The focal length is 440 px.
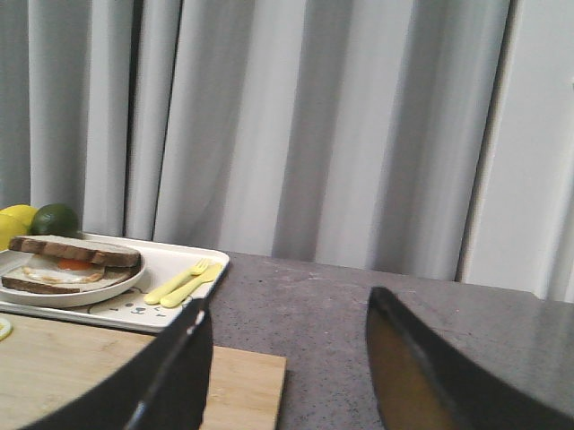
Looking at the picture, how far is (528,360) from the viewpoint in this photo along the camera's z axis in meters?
0.53

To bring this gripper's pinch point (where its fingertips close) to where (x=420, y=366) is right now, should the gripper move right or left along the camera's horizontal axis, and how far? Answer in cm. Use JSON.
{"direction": "right", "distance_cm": 2.0}

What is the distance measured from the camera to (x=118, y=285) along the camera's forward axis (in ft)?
1.77

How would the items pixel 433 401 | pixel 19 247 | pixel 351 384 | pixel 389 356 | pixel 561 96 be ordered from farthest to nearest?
1. pixel 561 96
2. pixel 19 247
3. pixel 351 384
4. pixel 389 356
5. pixel 433 401

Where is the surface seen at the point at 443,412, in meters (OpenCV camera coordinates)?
(0.023, 0.030, 0.063)

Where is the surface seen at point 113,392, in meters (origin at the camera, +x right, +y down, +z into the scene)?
(-0.027, 0.030, 0.072)

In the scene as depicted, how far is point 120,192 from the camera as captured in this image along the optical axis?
0.81 meters

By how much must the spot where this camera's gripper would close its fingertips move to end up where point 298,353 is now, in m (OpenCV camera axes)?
(0.013, 0.133, 0.374)

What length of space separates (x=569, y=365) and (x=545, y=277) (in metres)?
0.24

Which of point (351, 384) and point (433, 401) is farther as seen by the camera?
point (351, 384)

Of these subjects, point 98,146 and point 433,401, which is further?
point 98,146

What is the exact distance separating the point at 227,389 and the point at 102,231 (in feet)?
1.73

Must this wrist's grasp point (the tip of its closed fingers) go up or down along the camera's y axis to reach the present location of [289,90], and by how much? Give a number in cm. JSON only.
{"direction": "up", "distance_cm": 22.4}

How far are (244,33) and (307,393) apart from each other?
1.943ft

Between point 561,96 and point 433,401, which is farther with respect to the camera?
point 561,96

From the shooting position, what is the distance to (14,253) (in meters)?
0.62

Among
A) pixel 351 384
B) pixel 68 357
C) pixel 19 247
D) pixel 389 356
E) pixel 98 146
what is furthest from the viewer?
pixel 98 146

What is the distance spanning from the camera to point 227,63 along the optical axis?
77.7 cm

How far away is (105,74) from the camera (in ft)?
2.44

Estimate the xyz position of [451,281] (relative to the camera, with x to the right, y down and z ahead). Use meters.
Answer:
(0.290, 0.133, 0.770)

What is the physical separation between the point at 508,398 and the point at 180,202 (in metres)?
0.78

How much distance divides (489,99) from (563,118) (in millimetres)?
113

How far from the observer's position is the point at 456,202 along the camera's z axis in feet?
2.47

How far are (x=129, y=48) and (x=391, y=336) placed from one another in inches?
30.79

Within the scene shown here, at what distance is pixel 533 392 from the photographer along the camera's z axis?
18.25 inches

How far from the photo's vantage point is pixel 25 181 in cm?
86.9

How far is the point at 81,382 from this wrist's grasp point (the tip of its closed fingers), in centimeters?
33.8
